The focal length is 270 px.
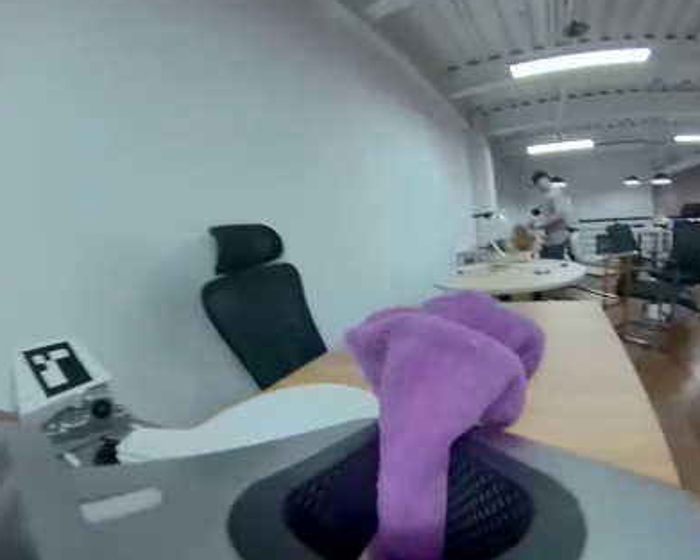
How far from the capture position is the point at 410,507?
7.1 centimetres

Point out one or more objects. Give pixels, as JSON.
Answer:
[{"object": "cloth", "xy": [441, 387]}]

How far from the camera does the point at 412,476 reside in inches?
2.86

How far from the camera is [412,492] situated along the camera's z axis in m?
0.072

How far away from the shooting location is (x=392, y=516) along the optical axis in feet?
0.239
